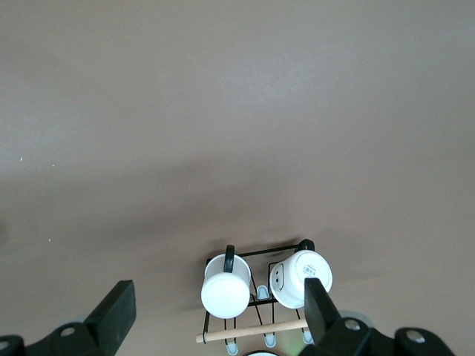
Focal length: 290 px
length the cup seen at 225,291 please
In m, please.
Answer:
0.13 m
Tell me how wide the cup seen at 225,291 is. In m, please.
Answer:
0.08 m
